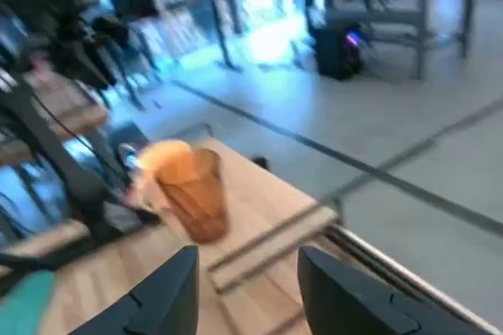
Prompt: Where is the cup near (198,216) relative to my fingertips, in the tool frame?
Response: 4.4 cm left, then 13.3 cm down, then 34.3 cm forward

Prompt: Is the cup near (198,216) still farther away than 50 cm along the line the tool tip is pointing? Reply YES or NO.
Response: NO

